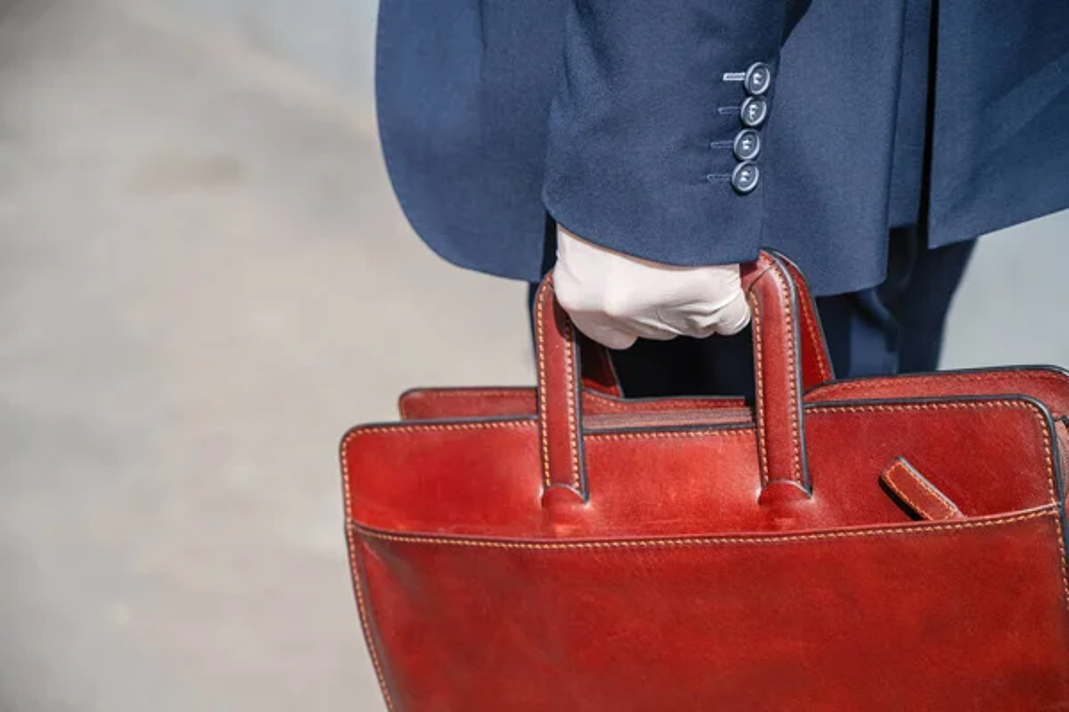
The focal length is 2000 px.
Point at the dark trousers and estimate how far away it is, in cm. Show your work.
Position in the image: (845, 321)
Edge pixels: (624, 388), (955, 289)
Size in the image = √((955 - 624)² + (388 - 289)²) = 345 px
True size ≈ 22.7 cm
Depth = focal length · true size / size in the image = 2000 · 22.7 / 345 = 131.6 cm
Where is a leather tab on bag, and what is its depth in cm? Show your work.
Position in the image: (918, 493)
Edge pixels: (884, 470), (962, 518)
Size in the image = √((962 - 884)² + (518 - 470)²) = 92 px
True size ≈ 5.0 cm
Depth = focal length · true size / size in the image = 2000 · 5.0 / 92 = 108.7 cm
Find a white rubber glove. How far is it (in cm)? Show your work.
Position in the image: (644, 296)
Edge pixels: (554, 280), (749, 314)
Size in the image = √((749 - 554)² + (314 - 280)²) = 198 px
True size ≈ 10.8 cm
Depth = focal length · true size / size in the image = 2000 · 10.8 / 198 = 109.1 cm
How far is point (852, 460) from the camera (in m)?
1.11
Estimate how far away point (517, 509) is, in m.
1.20
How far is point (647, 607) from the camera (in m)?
1.15
